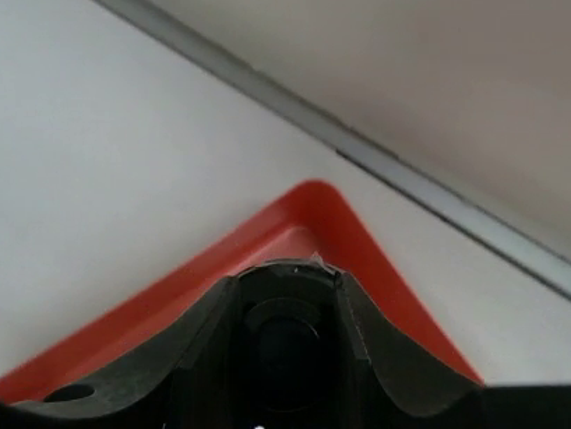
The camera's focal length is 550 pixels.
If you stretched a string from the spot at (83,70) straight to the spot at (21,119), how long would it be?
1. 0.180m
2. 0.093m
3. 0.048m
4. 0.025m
3
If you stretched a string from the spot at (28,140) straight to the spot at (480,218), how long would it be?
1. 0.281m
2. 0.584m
1
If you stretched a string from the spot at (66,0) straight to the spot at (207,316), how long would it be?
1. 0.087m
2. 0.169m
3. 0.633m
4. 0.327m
4
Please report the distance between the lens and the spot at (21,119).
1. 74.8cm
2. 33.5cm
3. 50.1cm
2
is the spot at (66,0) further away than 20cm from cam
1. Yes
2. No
1
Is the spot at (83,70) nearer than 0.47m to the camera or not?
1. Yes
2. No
1
